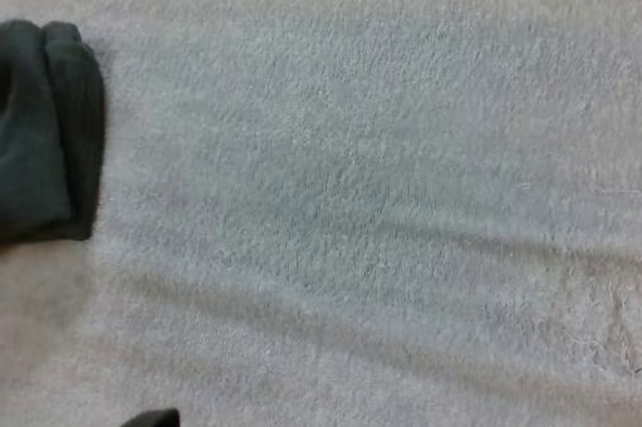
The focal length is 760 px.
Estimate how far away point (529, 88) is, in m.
0.388
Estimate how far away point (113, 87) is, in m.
0.521
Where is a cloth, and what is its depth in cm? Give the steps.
Pixel: (47, 77)
Edge pixels: (48, 25), (48, 239)
Size in the image = 239 - 25 = 214 px
Real size ~ 15.5 cm
Distance = focal length * real size / size in the image = 760 * 15.5 / 214 = 55.0 cm
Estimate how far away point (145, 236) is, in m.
0.480
